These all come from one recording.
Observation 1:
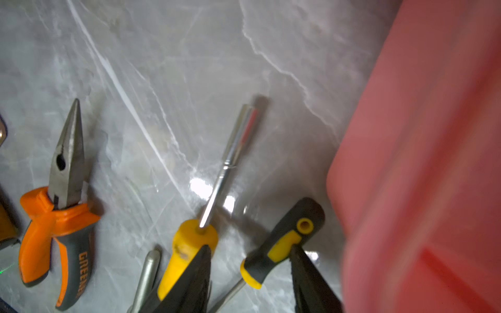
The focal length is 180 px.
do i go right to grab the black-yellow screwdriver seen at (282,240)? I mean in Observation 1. yes
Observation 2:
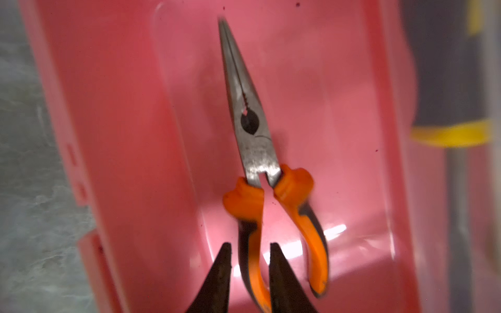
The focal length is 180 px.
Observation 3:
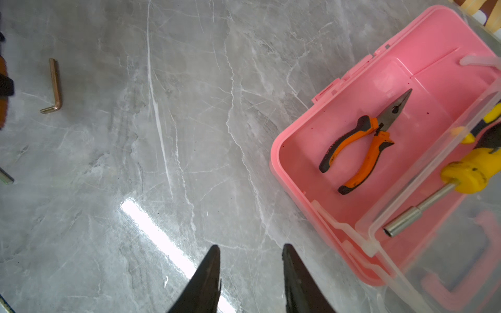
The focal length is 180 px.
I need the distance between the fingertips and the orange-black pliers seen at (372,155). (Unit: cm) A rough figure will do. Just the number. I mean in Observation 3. 21
